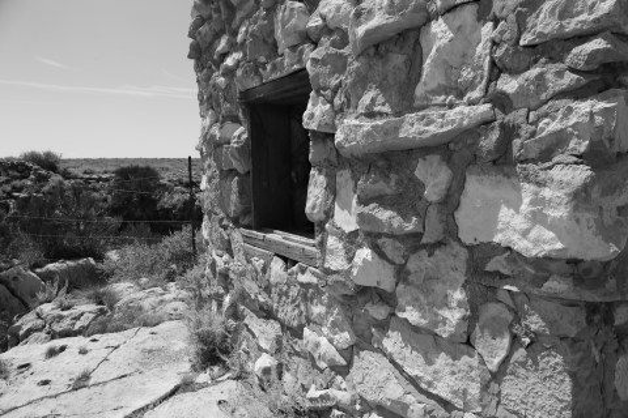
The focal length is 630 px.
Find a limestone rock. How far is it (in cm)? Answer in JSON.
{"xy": [410, 129], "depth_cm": 241.4}
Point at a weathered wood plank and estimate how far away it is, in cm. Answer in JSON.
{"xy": [281, 247], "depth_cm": 318.7}
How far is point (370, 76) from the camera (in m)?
2.54
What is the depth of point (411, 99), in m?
2.45
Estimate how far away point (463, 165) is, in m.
2.34
